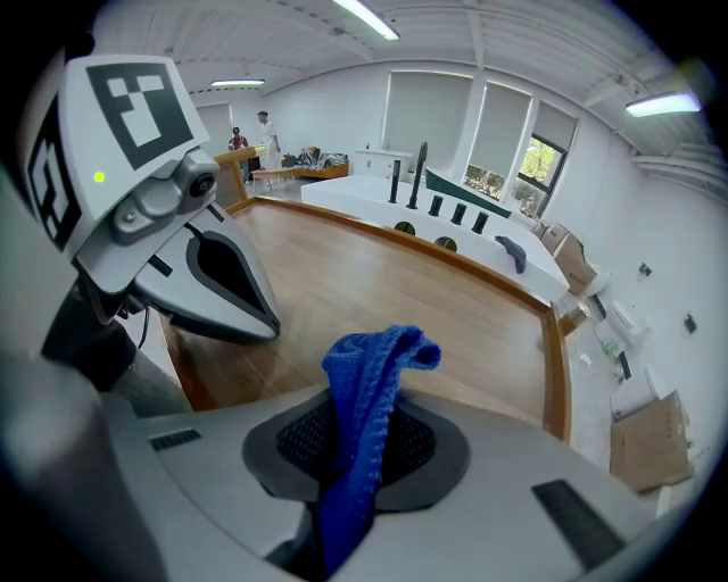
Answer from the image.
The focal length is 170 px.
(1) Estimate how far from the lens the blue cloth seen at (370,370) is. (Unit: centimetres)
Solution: That's 7.8 cm.
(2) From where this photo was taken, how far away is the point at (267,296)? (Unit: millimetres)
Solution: Depth: 133 mm.
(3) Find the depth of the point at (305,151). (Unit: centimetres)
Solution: Approximately 323.4 cm.
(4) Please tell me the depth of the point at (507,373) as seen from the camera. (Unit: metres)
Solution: The camera is 0.119 m from the point at (507,373).
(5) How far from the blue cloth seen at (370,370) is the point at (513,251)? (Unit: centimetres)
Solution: Best guess: 79.0 cm.
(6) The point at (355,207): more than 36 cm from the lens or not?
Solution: Yes
